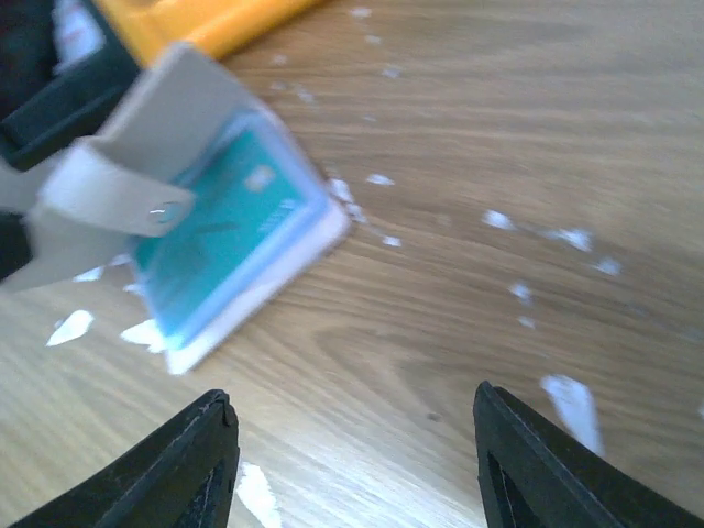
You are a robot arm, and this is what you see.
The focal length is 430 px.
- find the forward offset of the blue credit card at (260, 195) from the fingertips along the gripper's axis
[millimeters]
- roughly 96 millimeters
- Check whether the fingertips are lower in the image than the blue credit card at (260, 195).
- yes
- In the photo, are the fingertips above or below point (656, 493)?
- above
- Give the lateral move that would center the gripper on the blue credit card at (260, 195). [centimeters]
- left by 3.8 centimeters
